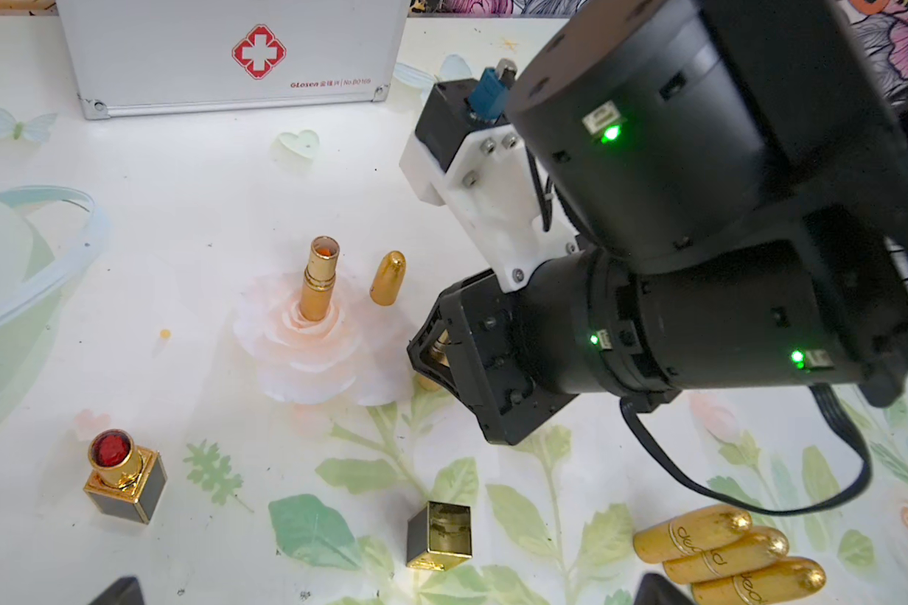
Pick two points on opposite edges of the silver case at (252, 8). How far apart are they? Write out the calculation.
True span ~ 24.6 cm
Opposite edges: (57, 8), (407, 8)
Span in pixels = 407 - 57 = 350 px
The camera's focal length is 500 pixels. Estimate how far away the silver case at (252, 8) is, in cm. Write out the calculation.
Distance from the camera = focal length * true span / span in pixels = 500 * 24.6 / 350 = 35.1 cm
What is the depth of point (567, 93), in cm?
11.4
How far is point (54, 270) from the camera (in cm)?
29.8
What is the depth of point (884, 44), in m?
0.518
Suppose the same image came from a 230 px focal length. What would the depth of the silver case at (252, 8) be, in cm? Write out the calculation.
Distance from the camera = focal length * true span / span in pixels = 230 * 24.6 / 350 = 16.2 cm
